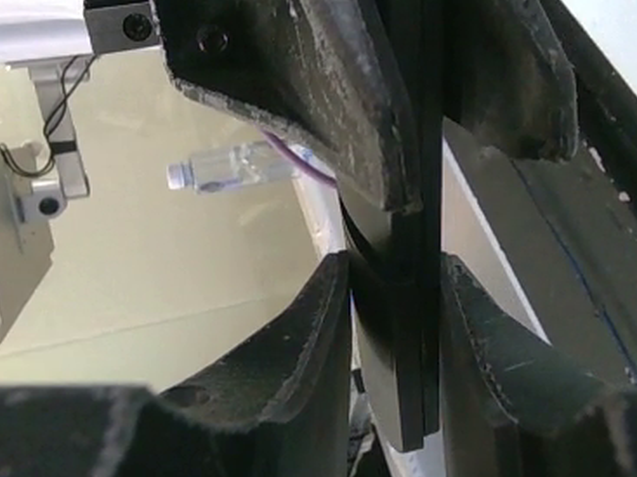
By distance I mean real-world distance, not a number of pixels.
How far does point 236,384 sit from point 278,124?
4.5 cm

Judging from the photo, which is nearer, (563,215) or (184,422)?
(184,422)

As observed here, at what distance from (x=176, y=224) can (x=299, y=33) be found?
5.648 ft

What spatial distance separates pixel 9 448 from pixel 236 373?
0.049 meters

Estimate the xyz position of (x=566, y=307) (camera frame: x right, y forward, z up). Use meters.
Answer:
(0.138, 0.369, -0.039)

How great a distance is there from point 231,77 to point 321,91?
0.043 metres

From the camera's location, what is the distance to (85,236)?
1.740 meters

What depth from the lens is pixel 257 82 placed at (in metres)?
0.123

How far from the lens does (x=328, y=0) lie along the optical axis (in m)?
0.080

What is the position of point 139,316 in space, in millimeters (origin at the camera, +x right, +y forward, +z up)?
(-449, 1817, -194)

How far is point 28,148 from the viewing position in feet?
2.982

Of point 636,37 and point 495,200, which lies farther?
point 495,200

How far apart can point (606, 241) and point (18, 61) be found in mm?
344

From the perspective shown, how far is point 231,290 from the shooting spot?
6.078 ft

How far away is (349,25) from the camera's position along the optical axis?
0.079 meters

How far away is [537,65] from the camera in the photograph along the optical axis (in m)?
0.079

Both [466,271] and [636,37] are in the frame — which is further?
[636,37]

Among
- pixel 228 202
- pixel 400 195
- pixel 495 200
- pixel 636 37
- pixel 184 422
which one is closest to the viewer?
pixel 184 422

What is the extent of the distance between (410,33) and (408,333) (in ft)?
0.194

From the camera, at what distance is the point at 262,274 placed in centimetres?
186.7

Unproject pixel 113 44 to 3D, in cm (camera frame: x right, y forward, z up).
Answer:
(-4.3, 14.7, 4.1)

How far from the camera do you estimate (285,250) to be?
187.4cm

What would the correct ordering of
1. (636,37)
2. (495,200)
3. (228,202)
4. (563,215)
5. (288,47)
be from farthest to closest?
(228,202) → (495,200) → (563,215) → (636,37) → (288,47)
